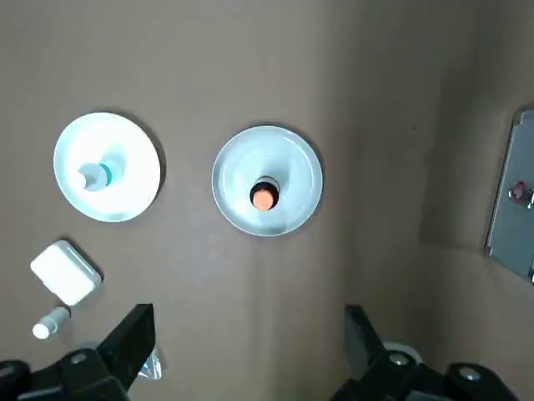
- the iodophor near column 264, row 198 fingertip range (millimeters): 309
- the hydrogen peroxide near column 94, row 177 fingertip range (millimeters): 447
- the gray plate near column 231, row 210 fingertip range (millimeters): 410
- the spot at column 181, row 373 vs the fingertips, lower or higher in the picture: lower
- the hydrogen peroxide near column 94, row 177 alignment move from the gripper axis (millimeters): 270 to the left; 49 up
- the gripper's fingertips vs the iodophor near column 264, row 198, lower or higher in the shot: lower
